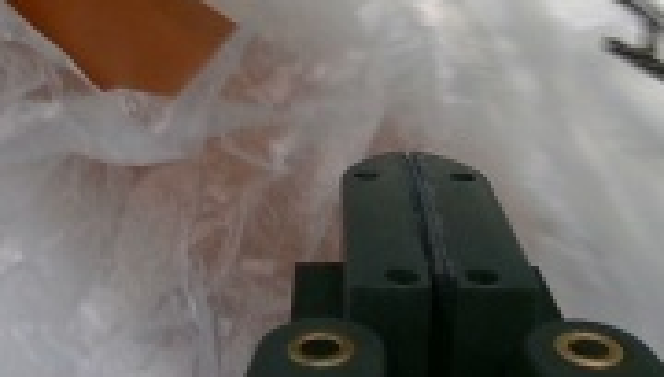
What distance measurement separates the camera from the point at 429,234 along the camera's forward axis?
9.1 centimetres

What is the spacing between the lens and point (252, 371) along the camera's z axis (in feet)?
0.229

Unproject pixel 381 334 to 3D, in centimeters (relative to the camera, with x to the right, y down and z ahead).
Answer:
(0.5, 1.5, 8.0)

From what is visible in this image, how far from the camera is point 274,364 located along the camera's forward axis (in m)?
0.071

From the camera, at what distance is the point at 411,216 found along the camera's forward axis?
95mm

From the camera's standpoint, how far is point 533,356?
0.072m

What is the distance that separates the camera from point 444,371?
8.1 cm

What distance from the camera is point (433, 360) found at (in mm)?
83

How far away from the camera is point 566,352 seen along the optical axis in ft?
0.236

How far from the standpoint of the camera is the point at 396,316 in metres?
0.080
